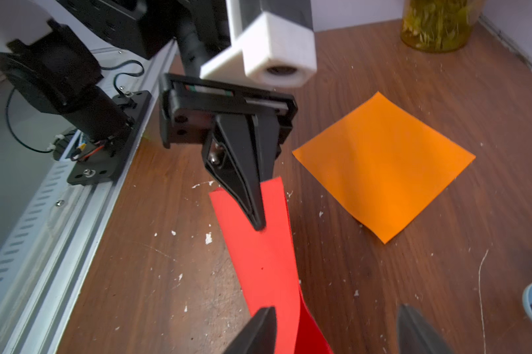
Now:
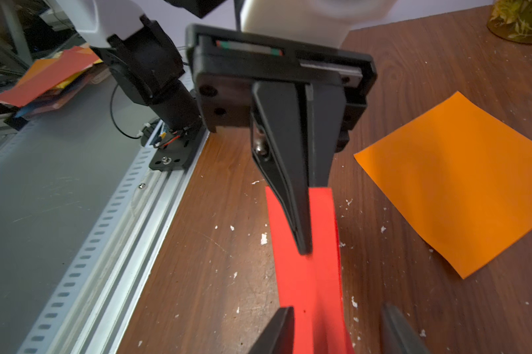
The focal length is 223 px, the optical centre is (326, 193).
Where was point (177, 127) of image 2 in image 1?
[100, 136]
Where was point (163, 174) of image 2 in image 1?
[87, 188]
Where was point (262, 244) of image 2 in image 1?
[207, 243]
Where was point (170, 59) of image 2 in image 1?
[86, 64]
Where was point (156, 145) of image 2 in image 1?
[74, 158]
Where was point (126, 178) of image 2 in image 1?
[38, 197]
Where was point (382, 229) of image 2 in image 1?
[320, 214]
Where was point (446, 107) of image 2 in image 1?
[370, 105]
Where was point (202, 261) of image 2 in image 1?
[143, 269]
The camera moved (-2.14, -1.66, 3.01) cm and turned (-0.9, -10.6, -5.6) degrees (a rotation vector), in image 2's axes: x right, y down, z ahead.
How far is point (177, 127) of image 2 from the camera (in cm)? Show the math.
Match in image 1: (100, 136)
Lens distortion: small
With the camera's turn undone = (100, 136) rotated by (0.9, 10.6, 5.6) degrees = (176, 124)
Shift in y = 124 - 127 = -3 px, too small to triangulate
Depth by eye: about 39.7 cm
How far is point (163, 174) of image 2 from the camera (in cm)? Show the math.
Match in image 1: (87, 188)
Lens distortion: small
With the camera's turn undone = (87, 188) rotated by (0.9, 10.6, 5.6) degrees = (163, 168)
Shift in y = 168 - 174 = -6 px, too small to triangulate
Depth by eye: about 37.7 cm
